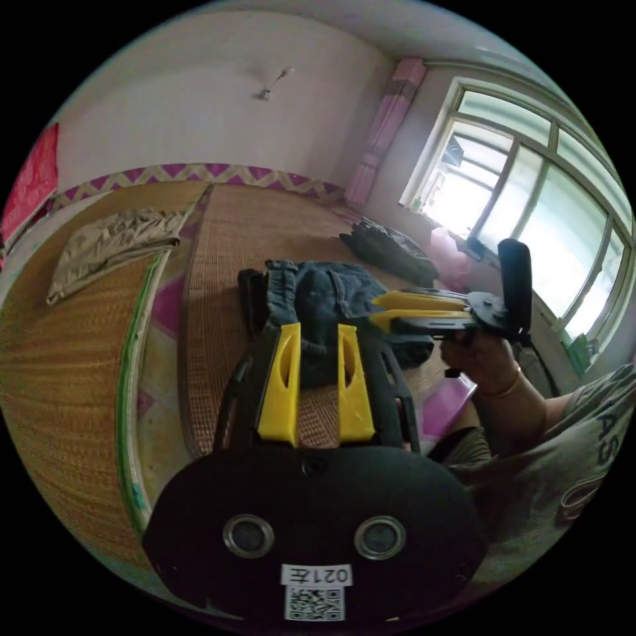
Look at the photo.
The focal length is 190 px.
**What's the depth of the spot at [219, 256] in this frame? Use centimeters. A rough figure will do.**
About 49 cm

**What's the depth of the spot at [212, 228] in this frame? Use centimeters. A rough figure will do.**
About 61 cm

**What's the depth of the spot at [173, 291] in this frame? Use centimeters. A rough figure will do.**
About 36 cm

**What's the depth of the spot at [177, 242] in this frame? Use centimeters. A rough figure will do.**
About 44 cm

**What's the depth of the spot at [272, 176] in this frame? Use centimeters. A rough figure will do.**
About 165 cm

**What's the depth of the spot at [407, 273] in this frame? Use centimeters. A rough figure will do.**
About 81 cm

